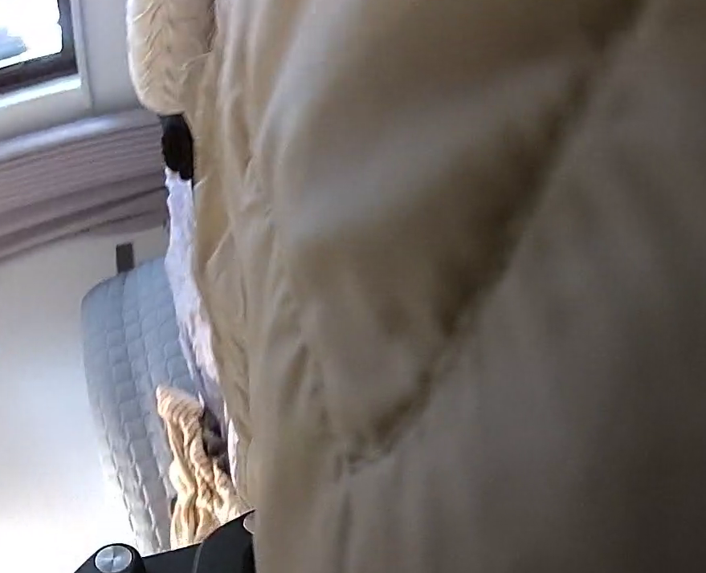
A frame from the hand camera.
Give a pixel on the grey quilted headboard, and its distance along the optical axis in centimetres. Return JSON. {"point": [125, 384], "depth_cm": 153}
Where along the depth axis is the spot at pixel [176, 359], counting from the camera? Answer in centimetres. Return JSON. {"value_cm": 155}
